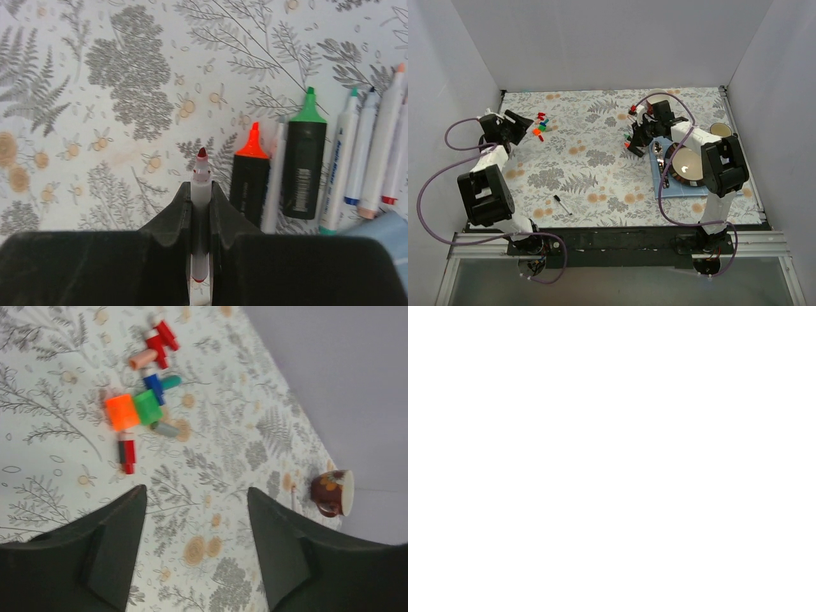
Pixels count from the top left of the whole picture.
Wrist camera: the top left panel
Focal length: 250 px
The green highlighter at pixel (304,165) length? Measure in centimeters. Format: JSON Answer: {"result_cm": 9.9}
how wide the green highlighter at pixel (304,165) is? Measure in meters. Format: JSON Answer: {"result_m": 0.026}
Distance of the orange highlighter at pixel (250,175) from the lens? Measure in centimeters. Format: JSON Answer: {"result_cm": 19.3}
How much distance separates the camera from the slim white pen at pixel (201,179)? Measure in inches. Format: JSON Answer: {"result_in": 4.4}
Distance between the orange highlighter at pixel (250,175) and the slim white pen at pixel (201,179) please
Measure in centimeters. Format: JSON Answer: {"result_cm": 9.0}
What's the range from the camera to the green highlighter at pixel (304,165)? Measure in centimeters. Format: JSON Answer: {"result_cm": 18.3}
